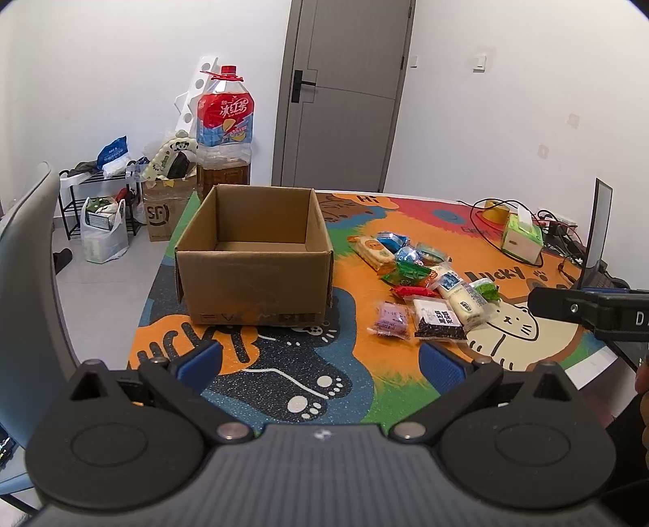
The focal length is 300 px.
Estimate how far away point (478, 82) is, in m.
1.145
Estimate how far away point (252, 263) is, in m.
0.275
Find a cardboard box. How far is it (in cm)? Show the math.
Location: (254, 259)
Edge pixels: (175, 254), (333, 257)
Size in the image = sqrt((333 - 175)^2 + (257 - 254)^2) = 158 px
True size: about 14.9 cm
Distance = focal length * true size / size in the image = 300 * 14.9 / 158 = 28.3 cm
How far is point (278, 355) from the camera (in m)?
0.304
